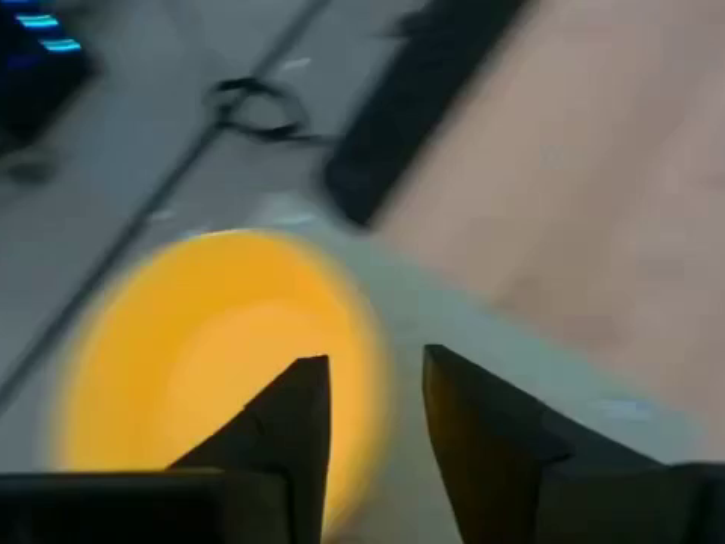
Depth check: is the spot at (82, 429) in front of the spot at (11, 219) from the camera's point of view?
=> yes
Okay, how far behind the spot at (429, 514) does the spot at (642, 80) sit, in cm? A rough figure will do. Tell me briefly.
=> Depth-wise, the spot at (642, 80) exceeds the spot at (429, 514) by 21 cm.
Can you measure the spot at (82, 429) to the spot at (429, 514), in cm? A rough figure will do. Tell me briefly.
=> Measured in 3D, the distance from the spot at (82, 429) to the spot at (429, 514) is 14 cm.
How far back from the lens is the spot at (494, 281), in cm? A rough figure will do. Tell me briefly.
=> From where the picture was taken, the spot at (494, 281) is about 36 cm away.
